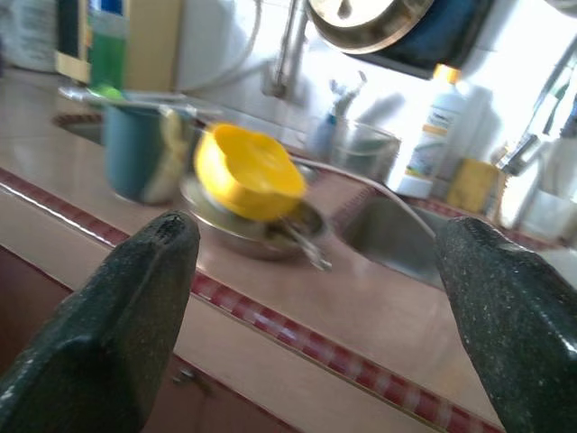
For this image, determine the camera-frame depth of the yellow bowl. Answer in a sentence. From where the picture was taken, the yellow bowl is about 36.8 centimetres away.
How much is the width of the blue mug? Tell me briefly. The blue mug is approximately 7.8 centimetres in width.
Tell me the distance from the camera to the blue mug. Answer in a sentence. The distance between the lens and the blue mug is 32.8 centimetres.
